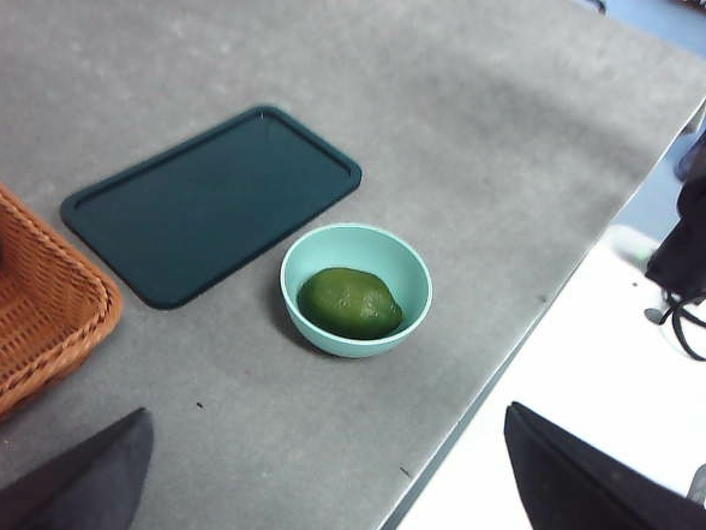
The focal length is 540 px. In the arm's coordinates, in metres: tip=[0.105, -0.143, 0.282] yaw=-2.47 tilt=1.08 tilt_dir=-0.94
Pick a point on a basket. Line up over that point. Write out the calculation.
Basket: at (13, 335)
Where the gripper would land: below the picture
Gap right in the picture ≈ -0.224 m
Gap up in the picture ≈ 0.191 m
Picture right, in the arm's axes = (cos(yaw), sin(yaw)) = (cos(-2.47), sin(-2.47)) = (-0.783, -0.622)
Picture up, in the arm's axes = (-sin(yaw), cos(yaw)) = (0.622, -0.783)
Move = gap right × picture right + gap up × picture up = -0.224 × (-0.783, -0.622) + 0.191 × (0.622, -0.783) = (0.294, -0.010) m
Goal = tip + move = (0.105, -0.143) + (0.294, -0.010) = (0.399, -0.153) m
Length of the move = √(0.294² + (-0.010)²) = 0.294 m
Lined up already (within 0.02 m)? 0.294 ≥ 0.02, so no
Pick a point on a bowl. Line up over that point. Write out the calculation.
Bowl: at (363, 246)
Where the gripper would land: below the picture
Gap right in the picture ≈ 0.045 m
Gap up in the picture ≈ 0.281 m
Picture right, in the arm's axes = (cos(yaw), sin(yaw)) = (cos(-2.47), sin(-2.47)) = (-0.783, -0.622)
Picture up, in the arm's axes = (-sin(yaw), cos(yaw)) = (0.622, -0.783)
Move = gap right × picture right + gap up × picture up = 0.045 × (-0.783, -0.622) + 0.281 × (0.622, -0.783) = (0.140, -0.248) m
Goal = tip + move = (0.105, -0.143) + (0.140, -0.248) = (0.245, -0.391) m
Length of the move = √(0.140² + (-0.248)²) = 0.285 m
Lined up already (within 0.02 m)? 0.285 ≥ 0.02, so no
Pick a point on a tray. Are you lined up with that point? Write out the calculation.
Tray: at (192, 213)
Where the gripper would land: below the picture
Gap right in the picture ≈ -0.114 m
Gap up in the picture ≈ 0.341 m
Picture right, in the arm's axes = (cos(yaw), sin(yaw)) = (cos(-2.47), sin(-2.47)) = (-0.783, -0.622)
Picture up, in the arm's axes = (-sin(yaw), cos(yaw)) = (0.622, -0.783)
Move = gap right × picture right + gap up × picture up = -0.114 × (-0.783, -0.622) + 0.341 × (0.622, -0.783) = (0.301, -0.196) m
Goal = tip + move = (0.105, -0.143) + (0.301, -0.196) = (0.406, -0.339) m
Length of the move = √(0.301² + (-0.196)²) = 0.359 m
Lined up (within 0.02 m)? 0.359 ≥ 0.02, so no
